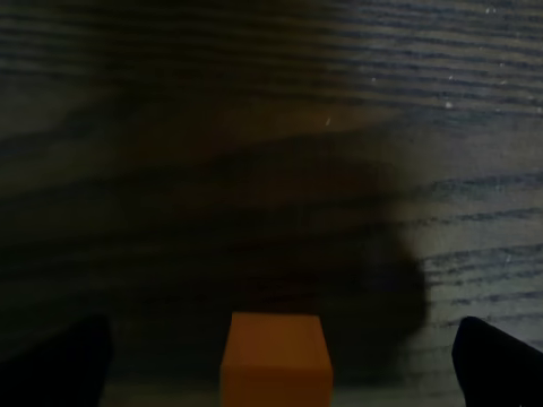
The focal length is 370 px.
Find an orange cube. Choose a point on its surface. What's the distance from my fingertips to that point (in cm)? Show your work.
Where the fingertips would meet: at (279, 340), depth ≈ 9.6 cm
Orange cube: at (276, 356), depth ≈ 8.6 cm
Ahead = object depth − fingertip depth = 8.6 − 9.6 = -1.0 cm
Right of the fingertips ≈ -0.1 cm
Down from the fingertips ≈ 0.0 cm
Distance = √(ahead² + right² + down²) = √((-1.0)² + (-0.1)² + 0.0²) = 1.0 cm
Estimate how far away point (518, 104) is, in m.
0.099
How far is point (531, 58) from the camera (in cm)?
9.7
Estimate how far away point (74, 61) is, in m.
0.095
